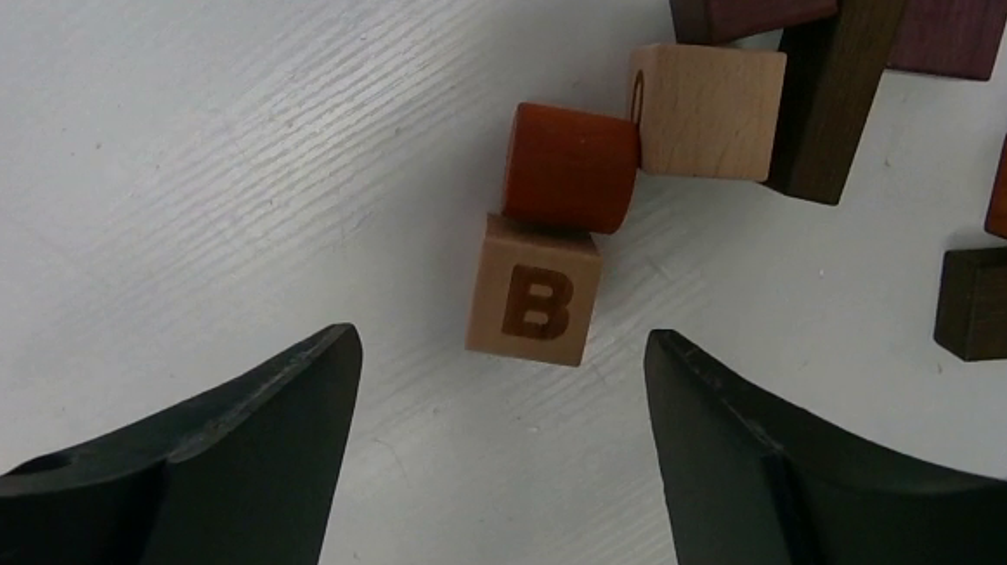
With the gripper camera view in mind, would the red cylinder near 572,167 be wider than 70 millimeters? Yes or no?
No.
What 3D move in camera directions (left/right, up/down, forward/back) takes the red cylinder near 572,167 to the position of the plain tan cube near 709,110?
31 millimeters to the right, 12 millimeters up and 4 millimeters back.
